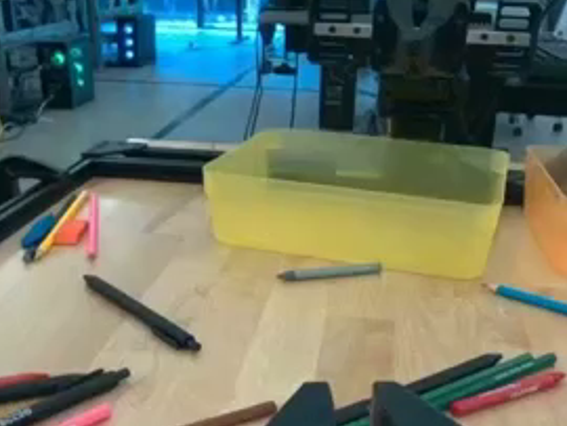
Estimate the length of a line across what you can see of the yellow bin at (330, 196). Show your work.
True size ≈ 24.7 cm
Opposite edges: (204, 175), (499, 217)
Size in pixels = sqrt((499 - 204)^2 + (217 - 175)^2) = 298 px
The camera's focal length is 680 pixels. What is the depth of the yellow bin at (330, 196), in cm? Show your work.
Depth = focal length * true size / size in pixels = 680 * 24.7 / 298 = 56.4 cm
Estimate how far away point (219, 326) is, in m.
0.48
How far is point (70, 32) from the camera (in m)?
4.96
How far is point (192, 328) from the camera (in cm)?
47.4
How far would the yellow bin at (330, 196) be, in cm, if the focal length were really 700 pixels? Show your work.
Depth = focal length * true size / size in pixels = 700 * 24.7 / 298 = 58.0 cm
